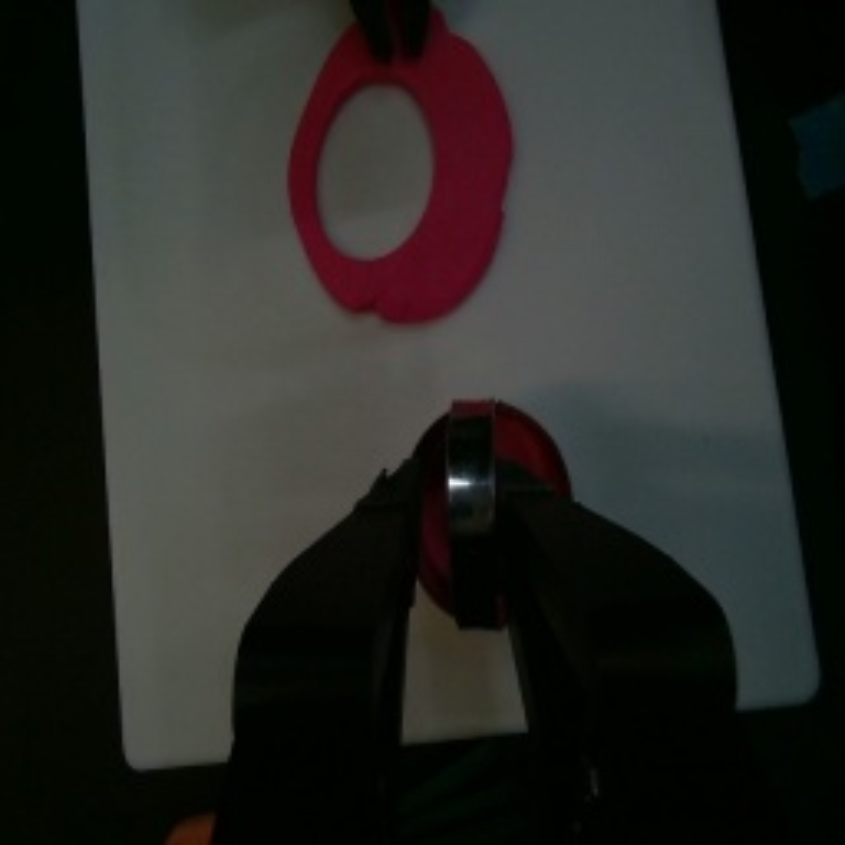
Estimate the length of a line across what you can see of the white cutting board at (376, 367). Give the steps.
Physical span ≈ 27.2 cm
Endpoints: (104, 385), (766, 342)
Span in the image = √((766 − 104)² + (385 − 342)²) = 663 px
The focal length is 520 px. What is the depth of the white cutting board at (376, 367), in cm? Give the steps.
Distance from the camera = focal length × physical span ÷ span in the image = 520 × 27.2 ÷ 663 = 21.3 cm
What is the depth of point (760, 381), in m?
0.186
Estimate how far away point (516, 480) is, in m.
0.122
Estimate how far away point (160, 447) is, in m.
0.224
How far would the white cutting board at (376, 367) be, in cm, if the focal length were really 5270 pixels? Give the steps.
Distance from the camera = focal length × physical span ÷ span in the image = 5270 × 27.2 ÷ 663 = 216.2 cm
